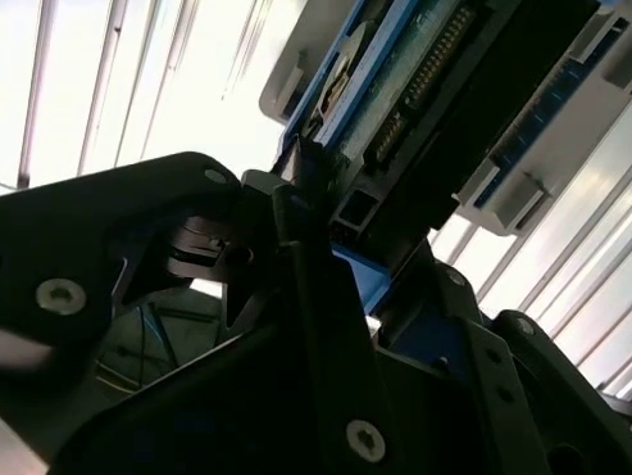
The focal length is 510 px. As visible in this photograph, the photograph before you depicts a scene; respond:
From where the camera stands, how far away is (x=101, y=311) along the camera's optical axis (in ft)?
0.225

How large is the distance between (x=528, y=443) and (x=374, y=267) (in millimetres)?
50

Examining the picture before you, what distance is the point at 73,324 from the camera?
0.065 meters

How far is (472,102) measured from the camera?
0.333ft

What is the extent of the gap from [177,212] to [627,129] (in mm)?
346

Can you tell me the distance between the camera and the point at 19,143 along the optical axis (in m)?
0.354

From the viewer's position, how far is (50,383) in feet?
0.214

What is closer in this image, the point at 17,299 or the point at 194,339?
the point at 17,299

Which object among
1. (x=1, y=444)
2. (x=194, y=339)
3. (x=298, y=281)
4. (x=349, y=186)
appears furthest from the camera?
(x=194, y=339)

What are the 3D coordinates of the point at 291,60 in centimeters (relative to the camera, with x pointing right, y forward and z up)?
(-1.5, 31.5, 11.0)

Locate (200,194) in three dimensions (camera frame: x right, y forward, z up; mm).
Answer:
(-23, 100, 9)

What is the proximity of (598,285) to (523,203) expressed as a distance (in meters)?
0.127

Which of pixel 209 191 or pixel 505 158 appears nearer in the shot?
pixel 209 191

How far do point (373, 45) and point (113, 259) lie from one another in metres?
0.097

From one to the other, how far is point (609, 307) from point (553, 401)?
373mm

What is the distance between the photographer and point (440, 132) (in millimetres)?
105

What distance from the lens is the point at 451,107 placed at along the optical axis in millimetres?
103

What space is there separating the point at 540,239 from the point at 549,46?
1.054 feet

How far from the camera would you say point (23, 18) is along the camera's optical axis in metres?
0.310

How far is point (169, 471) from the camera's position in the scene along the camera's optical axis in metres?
0.059

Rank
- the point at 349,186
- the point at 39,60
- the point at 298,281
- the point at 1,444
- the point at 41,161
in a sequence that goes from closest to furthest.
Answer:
the point at 1,444, the point at 298,281, the point at 349,186, the point at 39,60, the point at 41,161

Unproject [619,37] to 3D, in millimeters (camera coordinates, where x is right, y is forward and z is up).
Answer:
(169, 277, 111)

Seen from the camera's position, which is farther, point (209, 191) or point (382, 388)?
point (209, 191)
